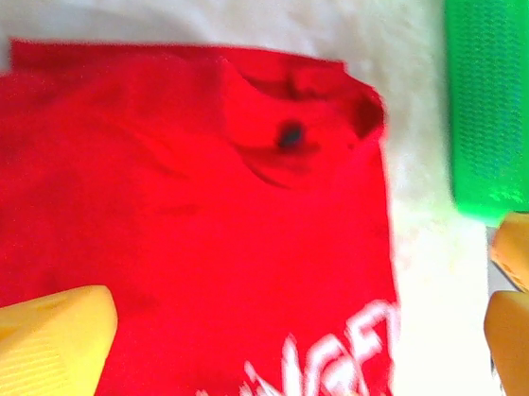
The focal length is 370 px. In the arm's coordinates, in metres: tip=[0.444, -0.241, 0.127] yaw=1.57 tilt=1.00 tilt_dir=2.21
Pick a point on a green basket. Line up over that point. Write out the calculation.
Green basket: pixel (502, 8)
Where the gripper would land: (125, 265)
Offset right in the image ≈ 0.378 m
Offset up in the image ≈ 0.240 m
Image right, in the arm's axes = (cos(yaw), sin(yaw)) = (cos(1.57), sin(1.57)) = (0.001, 1.000)
Image up, in the arm's axes = (-sin(yaw), cos(yaw)) = (-1.000, 0.001)
Move = offset right × image right + offset up × image up = 0.378 × (0.001, 1.000) + 0.240 × (-1.000, 0.001) = (-0.240, 0.378) m
Target = tip + move = (0.444, -0.241) + (-0.240, 0.378) = (0.204, 0.137) m
Distance to move = √((-0.240)² + 0.378²) = 0.448 m
Lined up before the move (within 0.02 m)? 0.448 ≥ 0.02, so no
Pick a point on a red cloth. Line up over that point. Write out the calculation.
Red cloth: pixel (204, 182)
Where the gripper would land: (125, 265)
Offset right in the image ≈ 0.032 m
Offset up in the image ≈ 0.035 m
Image right, in the arm's axes = (cos(yaw), sin(yaw)) = (cos(1.57), sin(1.57)) = (0.001, 1.000)
Image up, in the arm's axes = (-sin(yaw), cos(yaw)) = (-1.000, 0.001)
Move = offset right × image right + offset up × image up = 0.032 × (0.001, 1.000) + 0.035 × (-1.000, 0.001) = (-0.035, 0.032) m
Target = tip + move = (0.444, -0.241) + (-0.035, 0.032) = (0.409, -0.209) m
Distance to move = √((-0.035)² + 0.032²) = 0.047 m
Lined up before the move (within 0.02 m)? 0.047 ≥ 0.02, so no
